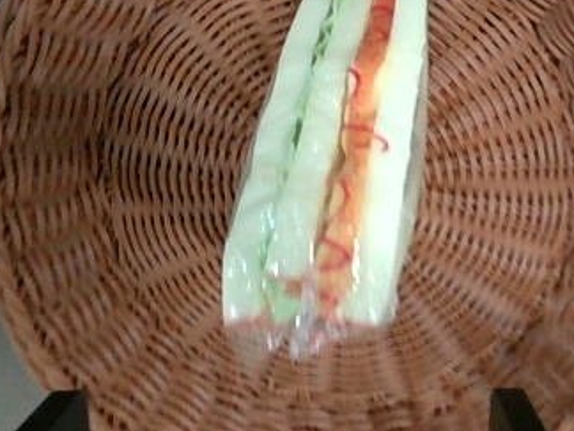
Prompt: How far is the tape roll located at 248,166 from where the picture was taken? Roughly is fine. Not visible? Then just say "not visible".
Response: not visible

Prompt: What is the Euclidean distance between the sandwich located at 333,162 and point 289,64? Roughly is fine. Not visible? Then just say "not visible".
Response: 5 cm

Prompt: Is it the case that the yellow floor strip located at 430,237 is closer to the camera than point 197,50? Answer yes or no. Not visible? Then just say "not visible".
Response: not visible

